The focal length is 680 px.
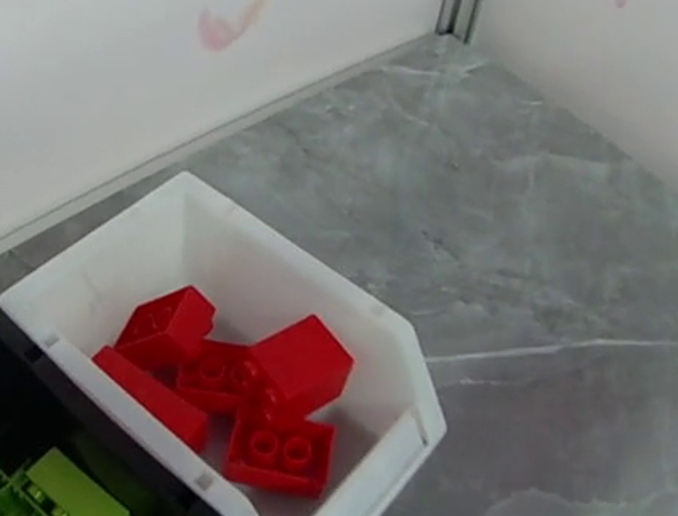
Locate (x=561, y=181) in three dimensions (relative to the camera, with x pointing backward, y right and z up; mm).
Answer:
(-522, 184, 62)

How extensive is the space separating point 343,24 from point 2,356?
0.419m

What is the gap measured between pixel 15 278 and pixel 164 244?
106 millimetres

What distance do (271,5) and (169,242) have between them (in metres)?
0.232

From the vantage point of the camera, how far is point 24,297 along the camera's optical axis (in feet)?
0.884

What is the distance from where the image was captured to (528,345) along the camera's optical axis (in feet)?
1.327

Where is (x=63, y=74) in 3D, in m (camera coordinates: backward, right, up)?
(-0.371, -0.164, 0.113)

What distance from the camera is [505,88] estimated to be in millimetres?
601

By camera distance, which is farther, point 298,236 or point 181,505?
point 298,236

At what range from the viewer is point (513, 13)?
0.642 m

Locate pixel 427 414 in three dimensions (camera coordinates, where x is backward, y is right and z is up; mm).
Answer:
(-309, 43, -73)

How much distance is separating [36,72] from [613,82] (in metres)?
0.525

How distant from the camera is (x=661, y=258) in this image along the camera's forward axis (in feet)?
1.598

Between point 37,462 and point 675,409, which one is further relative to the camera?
point 675,409

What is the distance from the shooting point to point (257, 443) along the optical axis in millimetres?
307

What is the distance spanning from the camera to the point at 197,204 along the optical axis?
329 mm

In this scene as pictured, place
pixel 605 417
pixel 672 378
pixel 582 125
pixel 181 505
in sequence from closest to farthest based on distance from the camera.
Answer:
pixel 181 505 < pixel 605 417 < pixel 672 378 < pixel 582 125

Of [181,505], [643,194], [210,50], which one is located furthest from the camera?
[643,194]

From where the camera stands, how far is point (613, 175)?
21.45 inches

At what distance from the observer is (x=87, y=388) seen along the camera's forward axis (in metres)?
0.247

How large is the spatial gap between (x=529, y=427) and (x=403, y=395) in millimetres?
104

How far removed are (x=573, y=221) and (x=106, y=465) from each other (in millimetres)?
385

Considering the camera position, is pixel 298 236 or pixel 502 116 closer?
pixel 298 236
